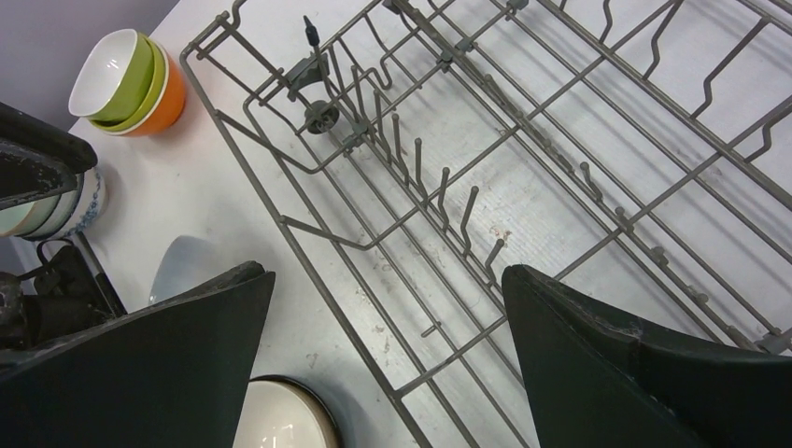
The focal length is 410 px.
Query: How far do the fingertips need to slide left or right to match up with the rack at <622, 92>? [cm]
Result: right by 19.5
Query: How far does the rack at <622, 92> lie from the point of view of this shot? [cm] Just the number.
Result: 33.4
